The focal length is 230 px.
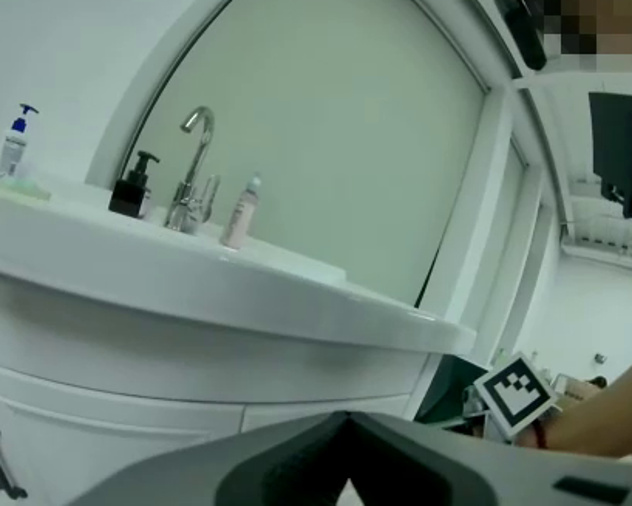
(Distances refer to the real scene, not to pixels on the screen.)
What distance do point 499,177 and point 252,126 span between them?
150.4 cm

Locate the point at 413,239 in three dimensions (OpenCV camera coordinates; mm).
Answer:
(530, -89, 1221)

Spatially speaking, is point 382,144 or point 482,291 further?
point 482,291

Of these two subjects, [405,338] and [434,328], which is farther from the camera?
[434,328]

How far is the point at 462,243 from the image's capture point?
1228 millimetres

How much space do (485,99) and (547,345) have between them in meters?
3.54

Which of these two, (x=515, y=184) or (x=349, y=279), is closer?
(x=349, y=279)

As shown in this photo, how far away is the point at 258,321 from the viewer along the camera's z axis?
16.6 centimetres

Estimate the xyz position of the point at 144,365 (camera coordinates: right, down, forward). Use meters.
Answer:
(-0.147, 0.086, 0.162)

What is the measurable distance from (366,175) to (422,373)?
890 mm

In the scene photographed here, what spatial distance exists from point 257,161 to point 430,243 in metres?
1.03

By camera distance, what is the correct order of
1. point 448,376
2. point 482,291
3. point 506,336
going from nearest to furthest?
point 448,376 → point 482,291 → point 506,336

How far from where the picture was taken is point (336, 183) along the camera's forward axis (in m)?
0.97

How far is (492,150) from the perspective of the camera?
4.074ft

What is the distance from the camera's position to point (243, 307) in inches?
6.29

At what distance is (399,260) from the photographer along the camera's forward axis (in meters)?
1.19

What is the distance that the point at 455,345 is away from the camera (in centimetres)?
30.5

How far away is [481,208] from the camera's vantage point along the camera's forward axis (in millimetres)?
1202

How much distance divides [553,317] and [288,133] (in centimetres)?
426.2

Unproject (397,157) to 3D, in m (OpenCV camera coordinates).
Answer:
(0.389, -0.486, 1.098)

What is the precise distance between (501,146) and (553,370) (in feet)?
11.31

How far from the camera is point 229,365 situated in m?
0.20

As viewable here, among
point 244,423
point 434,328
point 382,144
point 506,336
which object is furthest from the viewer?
point 506,336
